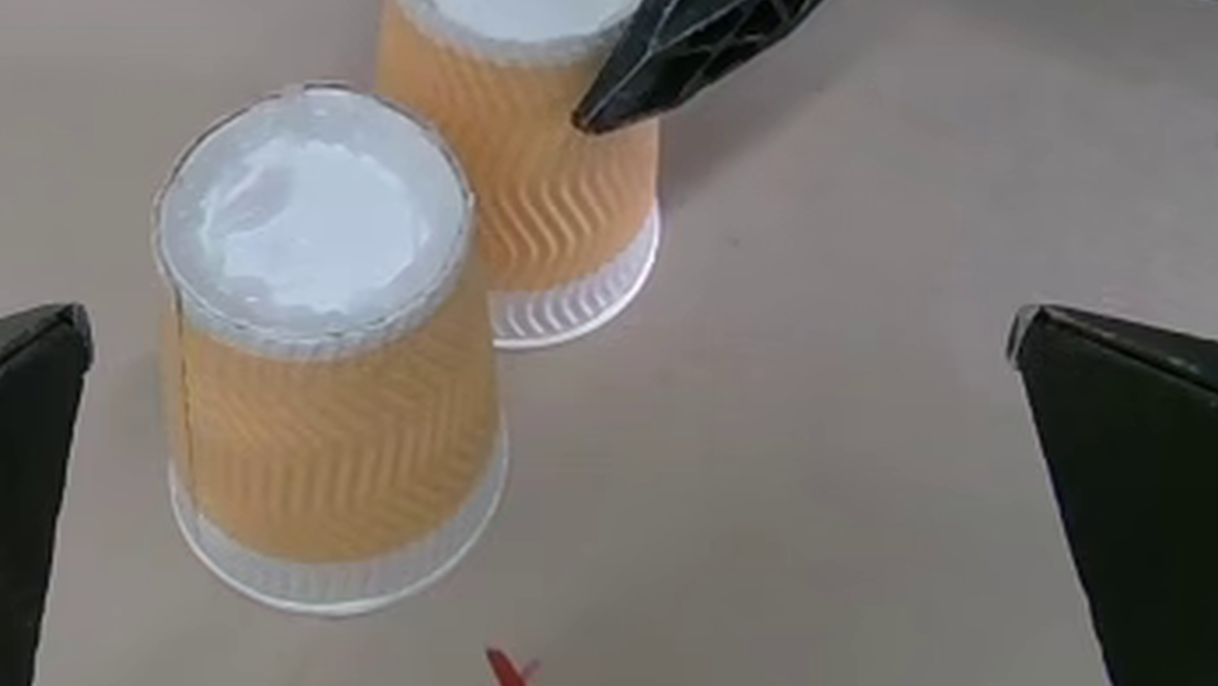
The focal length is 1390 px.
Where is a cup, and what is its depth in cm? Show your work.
Position in the image: (334, 400)
Opposite edges: (166, 360), (491, 341)
Apparent size = sqrt((491 - 166)^2 + (360 - 341)^2) = 326 px
Real size: about 5.6 cm
Distance from the camera = focal length * real size / apparent size = 1390 * 5.6 / 326 = 23.9 cm
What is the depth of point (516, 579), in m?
0.273
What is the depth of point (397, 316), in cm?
21.3
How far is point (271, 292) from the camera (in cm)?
21.5
